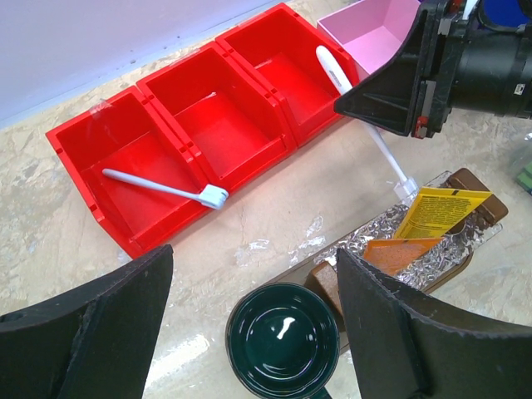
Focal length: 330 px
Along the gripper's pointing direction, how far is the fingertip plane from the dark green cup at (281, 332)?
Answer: 0.035 m ahead.
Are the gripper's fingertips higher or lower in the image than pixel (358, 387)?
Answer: In the image, the gripper's fingertips appear higher than pixel (358, 387).
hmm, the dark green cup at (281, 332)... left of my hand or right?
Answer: Right!
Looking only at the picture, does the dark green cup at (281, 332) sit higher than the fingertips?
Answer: No.
